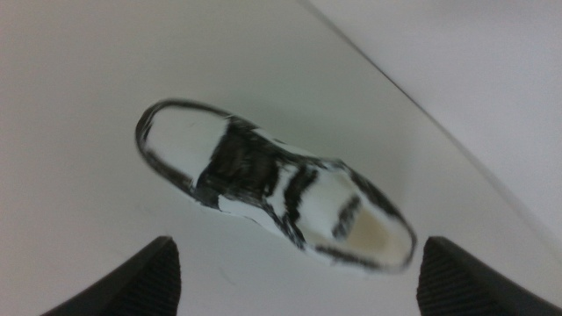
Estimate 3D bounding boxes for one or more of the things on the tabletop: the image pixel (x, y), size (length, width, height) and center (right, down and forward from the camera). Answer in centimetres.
- black and white shoe: [224, 161]; [15.4, 4.7, 7.1]; [-0.7, 1.5, 21.3] cm

